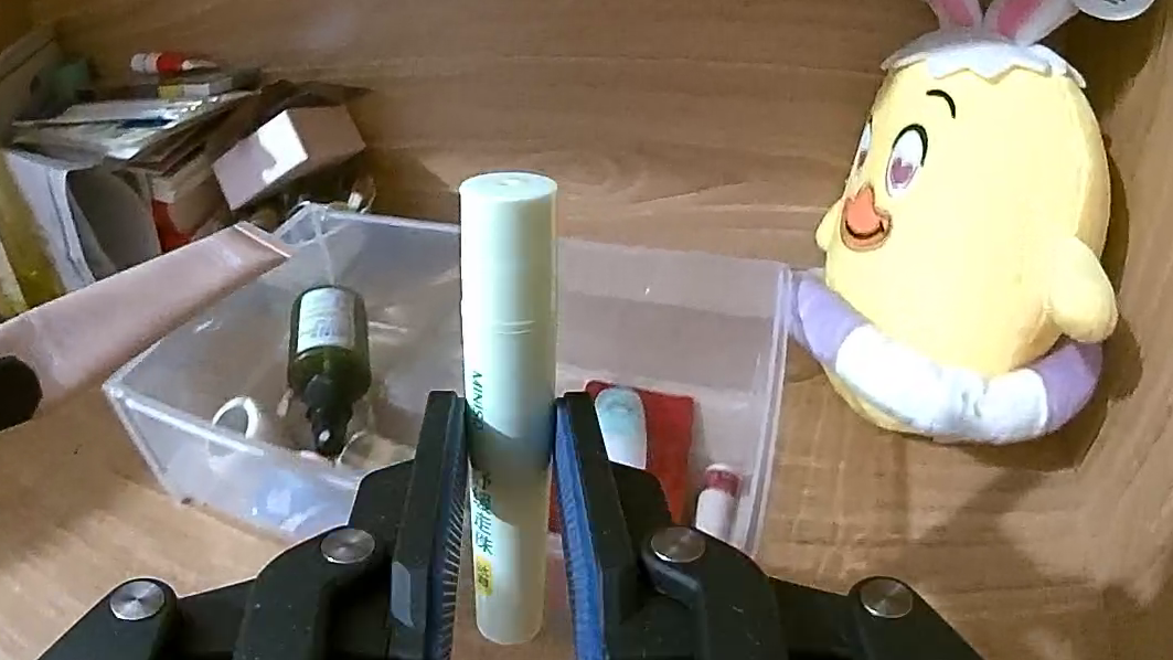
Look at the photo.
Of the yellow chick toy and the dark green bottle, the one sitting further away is the dark green bottle.
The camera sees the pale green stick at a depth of 11 cm.
